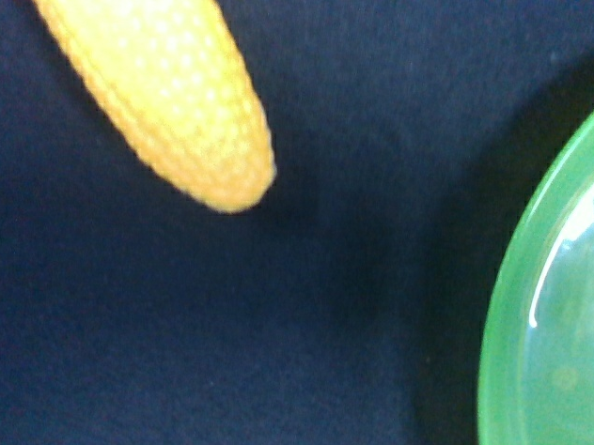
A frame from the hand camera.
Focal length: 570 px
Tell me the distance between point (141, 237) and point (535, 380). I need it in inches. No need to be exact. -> Approx. 4 inches
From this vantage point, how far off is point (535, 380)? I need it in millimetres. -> Approx. 136 millimetres
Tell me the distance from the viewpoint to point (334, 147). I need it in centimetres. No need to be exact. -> Approx. 14 centimetres
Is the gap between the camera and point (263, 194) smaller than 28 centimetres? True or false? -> True
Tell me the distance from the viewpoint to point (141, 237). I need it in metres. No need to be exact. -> Approx. 0.14 metres
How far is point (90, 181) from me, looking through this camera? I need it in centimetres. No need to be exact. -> Approx. 15 centimetres
